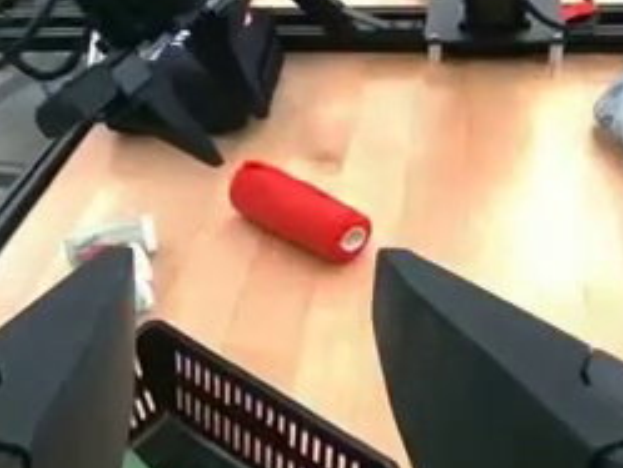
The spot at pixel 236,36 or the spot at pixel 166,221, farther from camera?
The spot at pixel 236,36.
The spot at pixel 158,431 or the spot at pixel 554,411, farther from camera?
The spot at pixel 158,431.
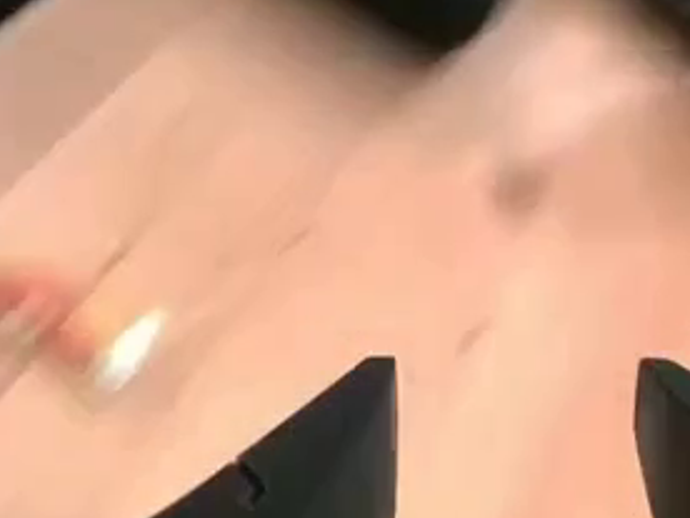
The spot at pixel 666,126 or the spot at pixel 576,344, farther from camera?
The spot at pixel 666,126.
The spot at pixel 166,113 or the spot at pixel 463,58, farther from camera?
The spot at pixel 463,58.
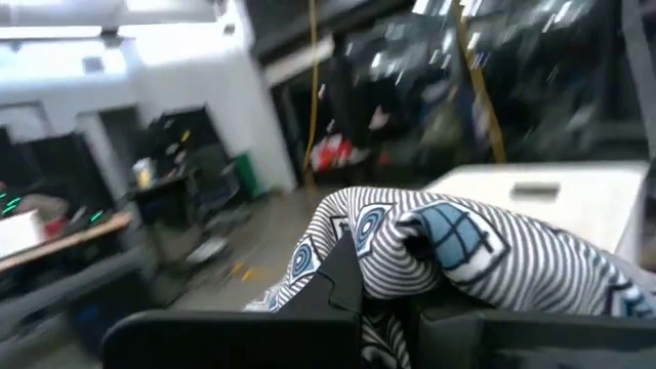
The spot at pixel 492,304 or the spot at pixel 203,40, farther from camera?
The spot at pixel 203,40.
